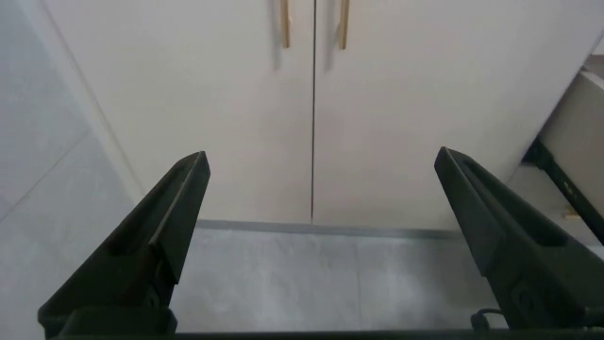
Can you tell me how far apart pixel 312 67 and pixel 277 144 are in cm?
15.5

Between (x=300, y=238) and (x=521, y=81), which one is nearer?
(x=521, y=81)

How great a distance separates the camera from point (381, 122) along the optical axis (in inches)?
19.34

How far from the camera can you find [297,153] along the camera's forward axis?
55.0 centimetres

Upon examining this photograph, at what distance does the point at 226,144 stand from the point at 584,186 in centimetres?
57.4

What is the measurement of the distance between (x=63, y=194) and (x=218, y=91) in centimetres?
30.0

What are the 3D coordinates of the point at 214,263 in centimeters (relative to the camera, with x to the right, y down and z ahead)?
(-21.0, 23.3, 76.8)

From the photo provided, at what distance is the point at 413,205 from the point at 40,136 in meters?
0.656

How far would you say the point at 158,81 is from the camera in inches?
18.19

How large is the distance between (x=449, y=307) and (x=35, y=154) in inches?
32.19

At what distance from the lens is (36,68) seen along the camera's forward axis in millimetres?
427

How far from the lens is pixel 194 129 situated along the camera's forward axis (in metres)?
0.525

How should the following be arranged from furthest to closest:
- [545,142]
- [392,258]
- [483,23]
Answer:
1. [392,258]
2. [545,142]
3. [483,23]

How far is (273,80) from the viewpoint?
17.74 inches

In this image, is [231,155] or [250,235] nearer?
[231,155]

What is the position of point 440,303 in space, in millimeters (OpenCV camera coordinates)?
(318, 297, 677)

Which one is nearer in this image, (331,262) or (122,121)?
(122,121)

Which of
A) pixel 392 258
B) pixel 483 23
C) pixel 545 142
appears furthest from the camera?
pixel 392 258

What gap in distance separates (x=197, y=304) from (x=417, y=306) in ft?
1.633

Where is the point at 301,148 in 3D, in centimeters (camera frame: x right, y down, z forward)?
(0.5, -3.9, 54.2)

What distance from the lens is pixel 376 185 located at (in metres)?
0.601

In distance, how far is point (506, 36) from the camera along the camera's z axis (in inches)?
15.16

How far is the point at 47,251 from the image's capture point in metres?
0.463
